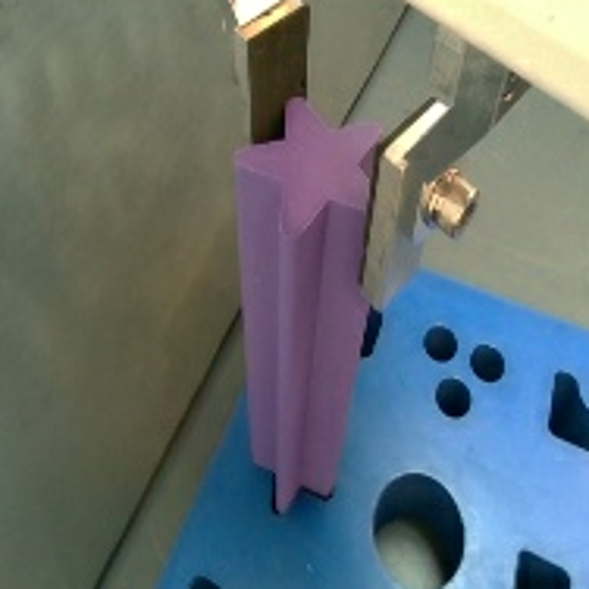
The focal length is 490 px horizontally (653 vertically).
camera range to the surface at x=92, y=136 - 30cm.
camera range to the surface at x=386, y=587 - 22cm.
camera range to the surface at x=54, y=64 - 29cm.
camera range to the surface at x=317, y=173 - 14cm.
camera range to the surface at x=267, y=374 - 19cm.
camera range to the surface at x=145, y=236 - 32cm.
